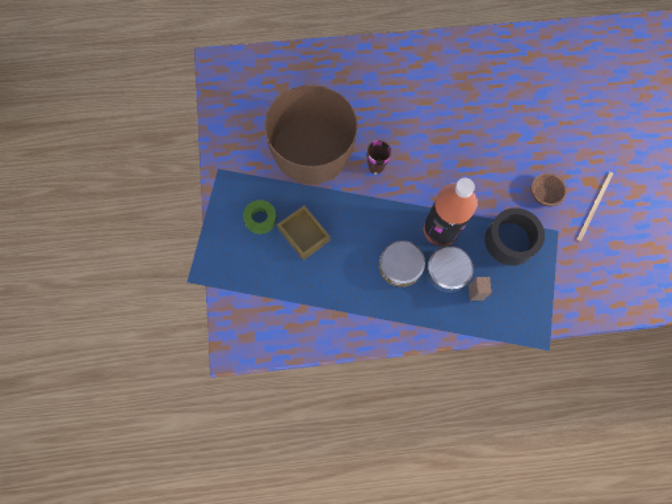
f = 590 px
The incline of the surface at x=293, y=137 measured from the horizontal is 0 degrees.
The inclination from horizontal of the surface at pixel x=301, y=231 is 0 degrees.
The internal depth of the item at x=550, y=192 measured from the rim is 2.3 centimetres.
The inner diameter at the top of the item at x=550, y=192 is 6.2 centimetres.
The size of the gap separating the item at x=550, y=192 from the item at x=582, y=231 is 6.1 centimetres.
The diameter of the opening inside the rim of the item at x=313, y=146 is 17.2 centimetres.
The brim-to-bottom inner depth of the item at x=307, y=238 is 1.8 centimetres.
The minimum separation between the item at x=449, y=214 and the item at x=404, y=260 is 3.5 centimetres.
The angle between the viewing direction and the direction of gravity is 18 degrees.
